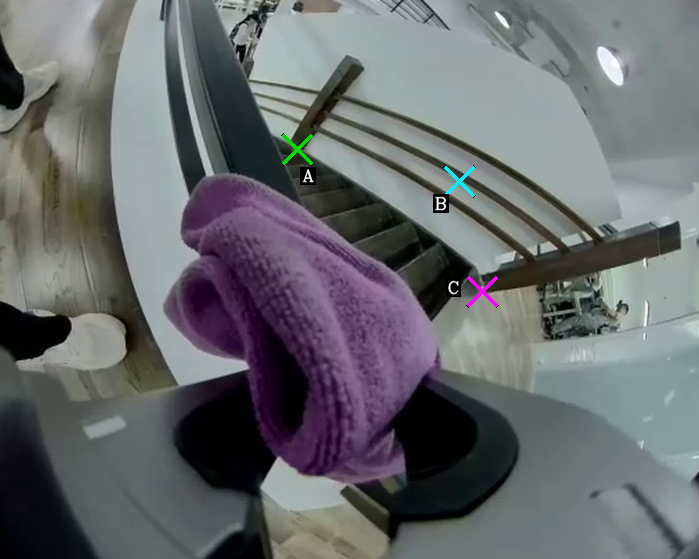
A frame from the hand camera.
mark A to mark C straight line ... 2.10 metres
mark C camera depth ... 1.24 metres
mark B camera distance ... 1.13 metres
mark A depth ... 1.87 metres
